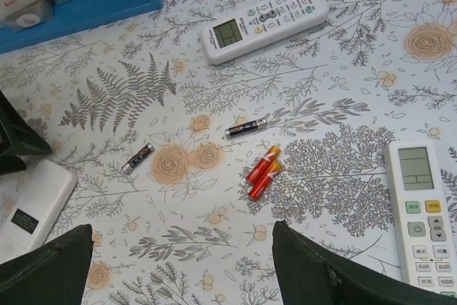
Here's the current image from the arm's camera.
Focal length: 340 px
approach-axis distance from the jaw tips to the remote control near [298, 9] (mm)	284
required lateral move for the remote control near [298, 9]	right
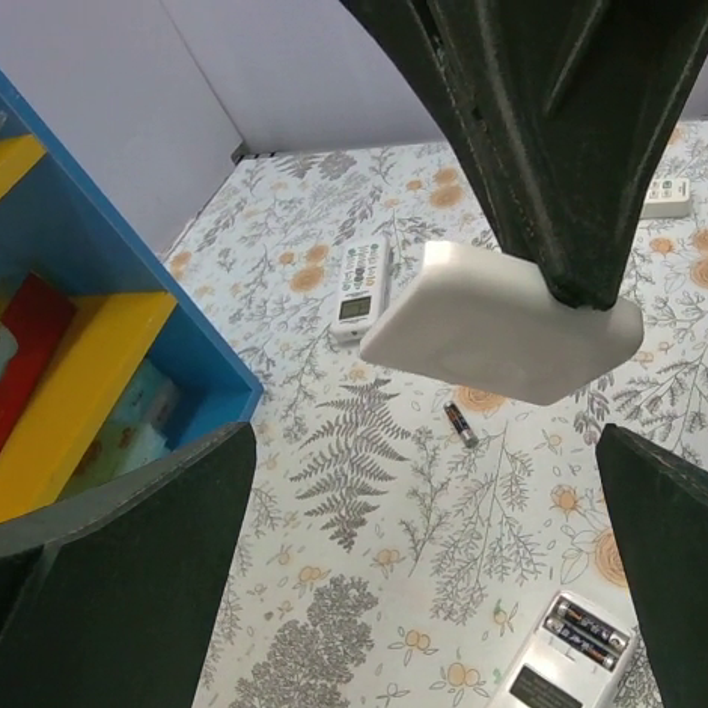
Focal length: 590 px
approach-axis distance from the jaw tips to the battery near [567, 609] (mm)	31
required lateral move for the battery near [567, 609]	right
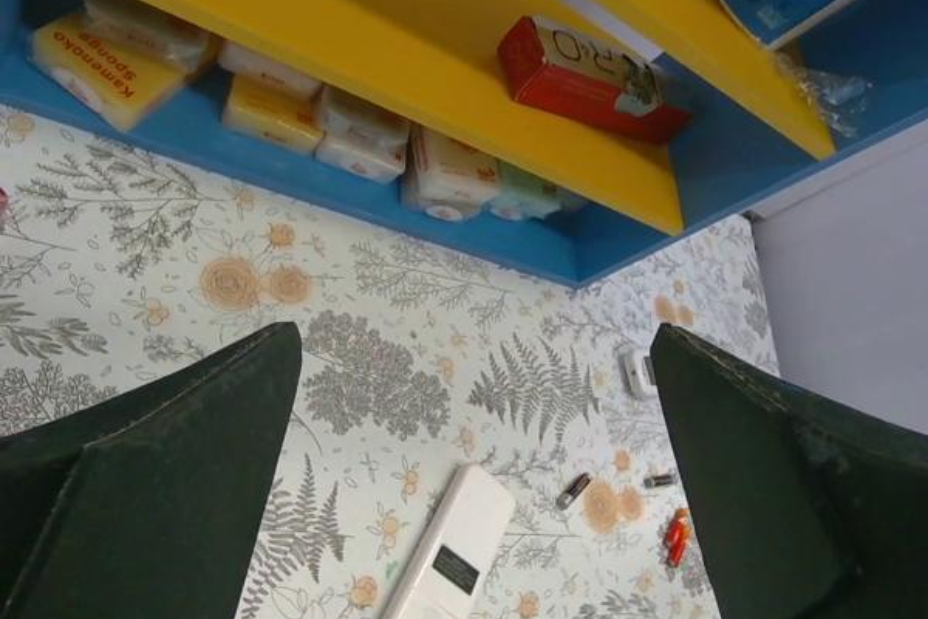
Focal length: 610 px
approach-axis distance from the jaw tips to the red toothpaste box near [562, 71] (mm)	297
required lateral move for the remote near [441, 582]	left
